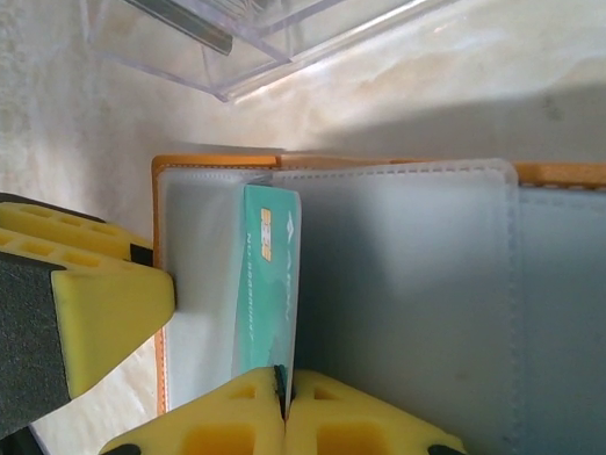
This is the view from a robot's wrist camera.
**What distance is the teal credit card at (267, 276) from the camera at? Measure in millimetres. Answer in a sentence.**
In camera coordinates, the teal credit card at (267, 276) has a depth of 101 mm.

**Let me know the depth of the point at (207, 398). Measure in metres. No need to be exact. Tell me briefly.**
The point at (207, 398) sits 0.08 m from the camera.

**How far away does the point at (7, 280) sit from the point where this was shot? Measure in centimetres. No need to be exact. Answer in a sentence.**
The point at (7, 280) has a depth from the camera of 11 cm.

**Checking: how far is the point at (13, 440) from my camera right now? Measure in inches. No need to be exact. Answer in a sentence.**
In camera coordinates, the point at (13, 440) has a depth of 15 in.

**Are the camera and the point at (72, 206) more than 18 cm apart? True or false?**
True.

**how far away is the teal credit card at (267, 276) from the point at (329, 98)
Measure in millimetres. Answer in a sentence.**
The estimated distance from the teal credit card at (267, 276) to the point at (329, 98) is 43 mm.

